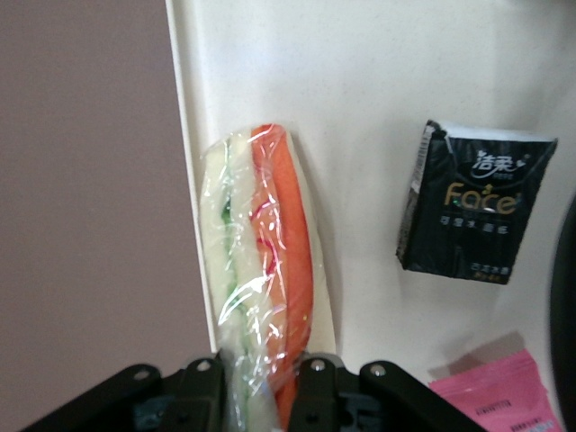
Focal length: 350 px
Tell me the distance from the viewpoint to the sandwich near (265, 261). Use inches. 5.8 in.
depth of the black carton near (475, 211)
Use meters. 0.159 m.
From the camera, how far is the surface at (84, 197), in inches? 8.3 in.
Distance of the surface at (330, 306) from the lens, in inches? 8.3 in.
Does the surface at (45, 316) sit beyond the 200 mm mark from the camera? Yes.
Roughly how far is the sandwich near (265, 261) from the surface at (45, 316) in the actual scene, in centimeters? 19.2 cm.
